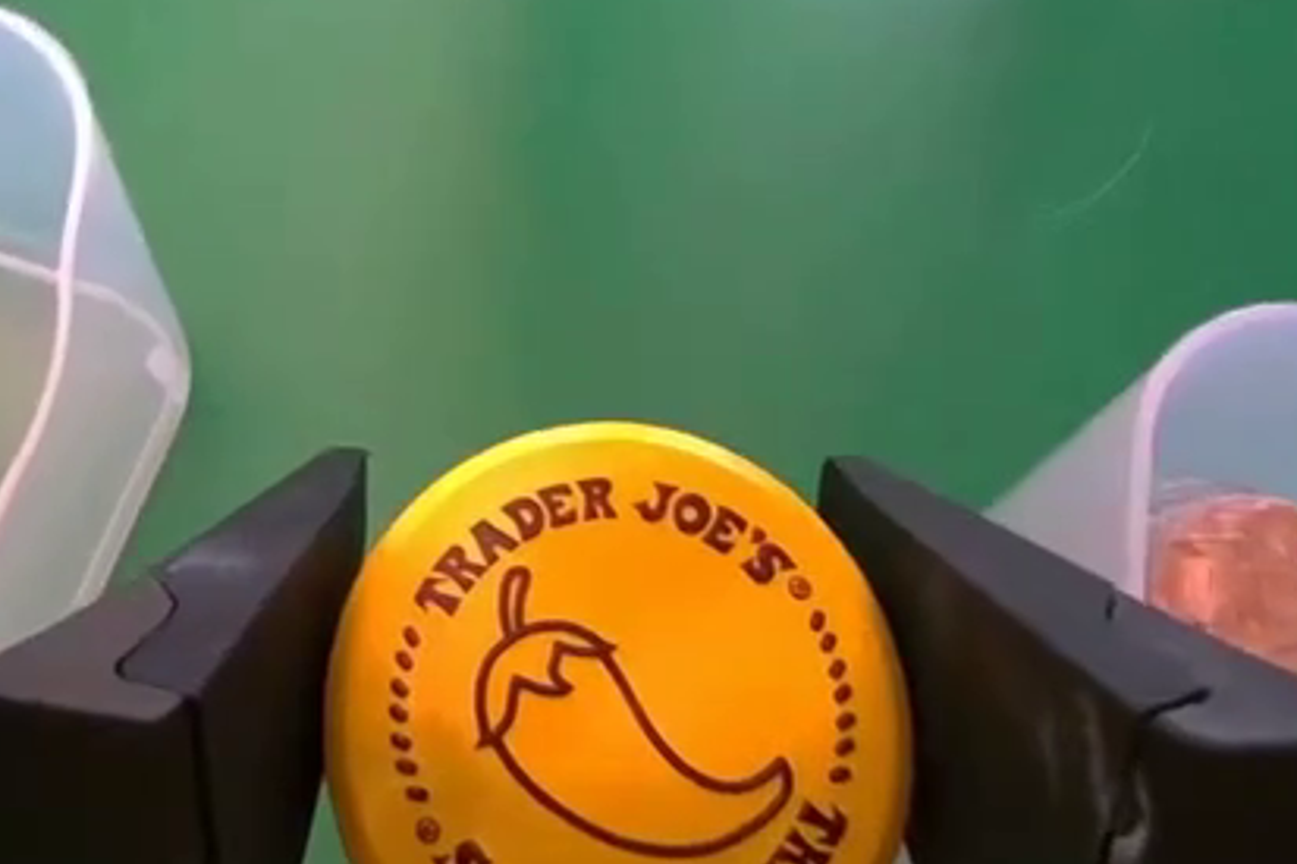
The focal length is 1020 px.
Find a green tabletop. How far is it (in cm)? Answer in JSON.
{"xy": [745, 67], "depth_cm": 23.3}
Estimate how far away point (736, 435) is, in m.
0.199
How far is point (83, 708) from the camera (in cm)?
5.6
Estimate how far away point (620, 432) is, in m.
0.083
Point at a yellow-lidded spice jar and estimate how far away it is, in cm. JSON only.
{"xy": [620, 658], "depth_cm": 7.6}
